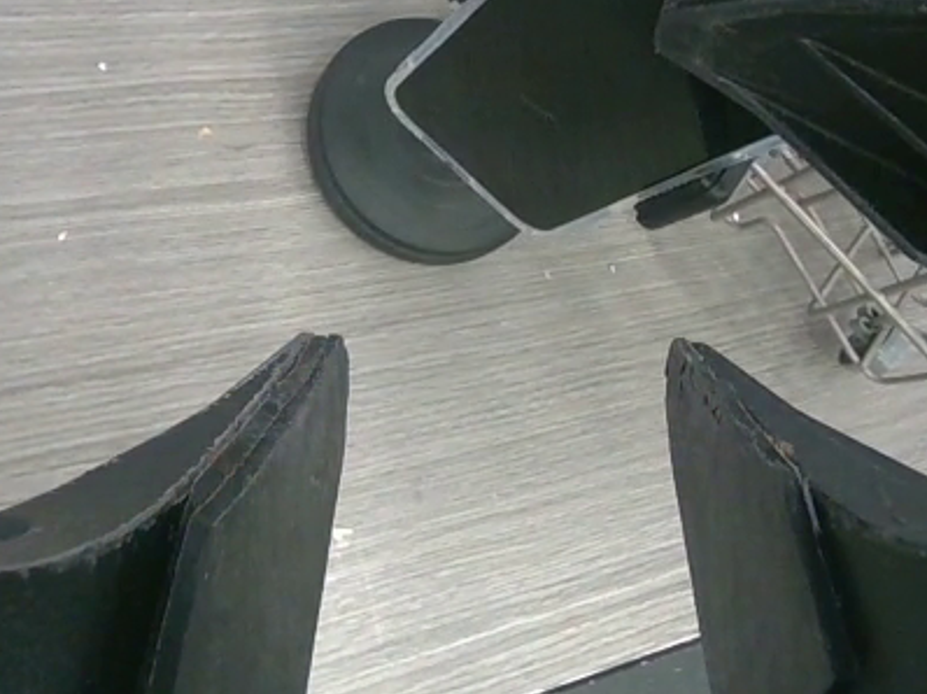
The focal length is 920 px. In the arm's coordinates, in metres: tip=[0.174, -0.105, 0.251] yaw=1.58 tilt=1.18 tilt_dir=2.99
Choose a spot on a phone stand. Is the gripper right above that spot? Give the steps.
Phone stand: at (376, 159)
Going straight down, the gripper lands at: (289, 447)
Error right in the image: about 0.026 m
Error up in the image: about 0.119 m
Image right, in the arm's axes = (cos(yaw), sin(yaw)) = (cos(1.58), sin(1.58)) = (-0.009, 1.000)
Image up, in the arm's axes = (-sin(yaw), cos(yaw)) = (-1.000, -0.009)
Move = error right * image right + error up * image up = 0.026 * (-0.009, 1.000) + 0.119 * (-1.000, -0.009) = (-0.119, 0.025) m
Target = tip + move = (0.174, -0.105) + (-0.119, 0.025) = (0.055, -0.080) m
Distance to move = sqrt((-0.119)^2 + 0.025^2) = 0.122 m
Lined up (within 0.02 m)? 0.122 >= 0.02, so no
